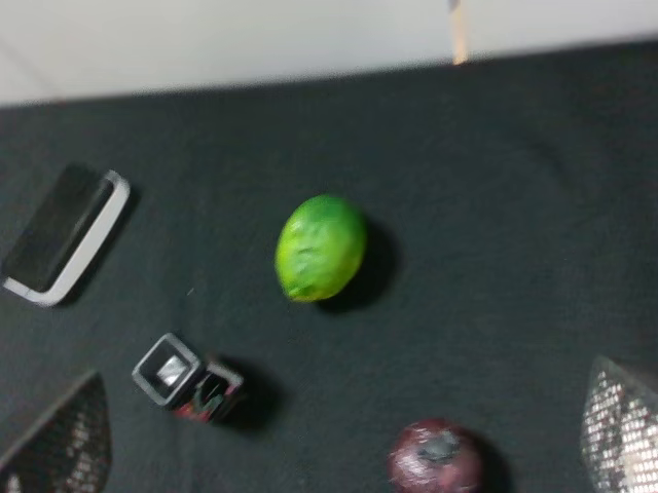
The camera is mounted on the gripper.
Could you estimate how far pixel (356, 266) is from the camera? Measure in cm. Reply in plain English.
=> From where the picture was taken, pixel (356, 266) is about 47.3 cm away.
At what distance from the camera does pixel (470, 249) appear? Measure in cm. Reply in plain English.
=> In camera coordinates, pixel (470, 249) has a depth of 48.5 cm.
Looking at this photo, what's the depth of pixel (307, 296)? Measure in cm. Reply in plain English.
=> Relative to the camera, pixel (307, 296) sits at a depth of 46.3 cm.
